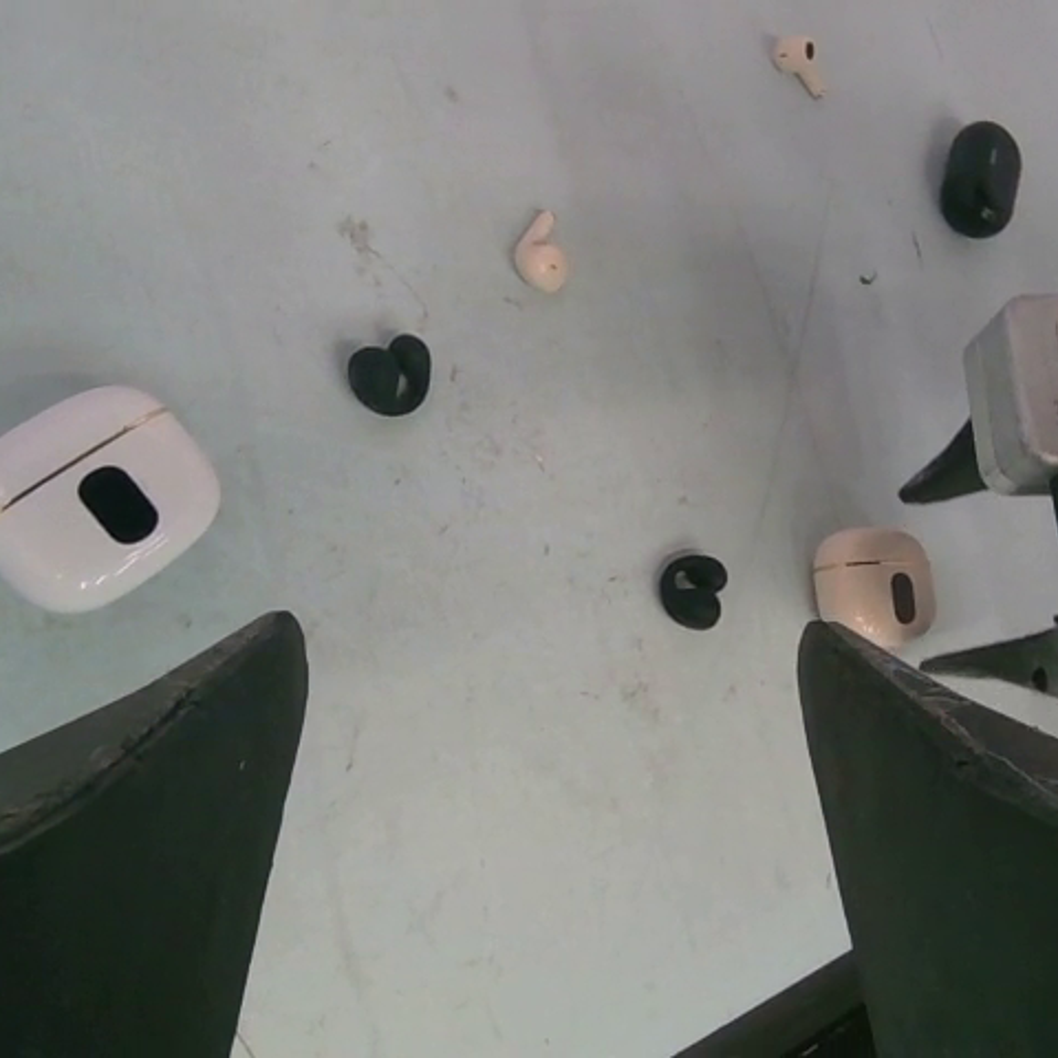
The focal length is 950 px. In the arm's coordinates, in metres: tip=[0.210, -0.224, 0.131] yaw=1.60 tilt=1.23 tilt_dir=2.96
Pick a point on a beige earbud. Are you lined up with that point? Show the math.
Beige earbud: at (796, 49)
Where the gripper would land if lowered vertically: (308, 713)
Error right in the picture: about 0.191 m
Error up in the picture: about 0.296 m
Picture right, in the arm's axes = (cos(yaw), sin(yaw)) = (cos(1.60), sin(1.60)) = (-0.029, 1.000)
Picture up, in the arm's axes = (-sin(yaw), cos(yaw)) = (-1.000, -0.029)
Move = error right * picture right + error up * picture up = 0.191 * (-0.029, 1.000) + 0.296 * (-1.000, -0.029) = (-0.302, 0.182) m
New position = tip + move = (0.210, -0.224) + (-0.302, 0.182) = (-0.092, -0.042) m
Distance to move = sqrt((-0.302)^2 + 0.182^2) = 0.353 m
Lined up (within 0.02 m)? 0.353 >= 0.02, so no
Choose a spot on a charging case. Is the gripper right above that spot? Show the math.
Charging case: at (89, 494)
Where the gripper would land if lowered vertically: (308, 713)
Error right in the picture: about -0.061 m
Error up in the picture: about 0.044 m
Picture right, in the arm's axes = (cos(yaw), sin(yaw)) = (cos(1.60), sin(1.60)) = (-0.029, 1.000)
Picture up, in the arm's axes = (-sin(yaw), cos(yaw)) = (-1.000, -0.029)
Move = error right * picture right + error up * picture up = -0.061 * (-0.029, 1.000) + 0.044 * (-1.000, -0.029) = (-0.042, -0.062) m
New position = tip + move = (0.210, -0.224) + (-0.042, -0.062) = (0.168, -0.286) m
Distance to move = sqrt((-0.042)^2 + (-0.062)^2) = 0.075 m
Lined up (within 0.02 m)? 0.075 >= 0.02, so no
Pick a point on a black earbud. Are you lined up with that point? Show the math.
Black earbud: at (386, 373)
Where the gripper would land if lowered vertically: (308, 713)
Error right in the picture: about 0.012 m
Error up in the picture: about 0.096 m
Picture right, in the arm's axes = (cos(yaw), sin(yaw)) = (cos(1.60), sin(1.60)) = (-0.029, 1.000)
Picture up, in the arm's axes = (-sin(yaw), cos(yaw)) = (-1.000, -0.029)
Move = error right * picture right + error up * picture up = 0.012 * (-0.029, 1.000) + 0.096 * (-1.000, -0.029) = (-0.096, 0.009) m
New position = tip + move = (0.210, -0.224) + (-0.096, 0.009) = (0.114, -0.215) m
Distance to move = sqrt((-0.096)^2 + 0.009^2) = 0.096 m
Lined up (within 0.02 m)? 0.096 >= 0.02, so no
